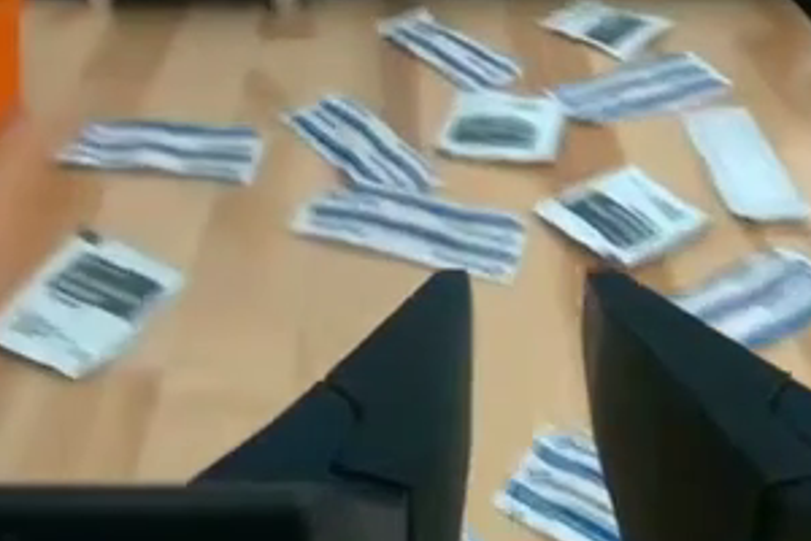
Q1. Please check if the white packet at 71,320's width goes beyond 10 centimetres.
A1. No.

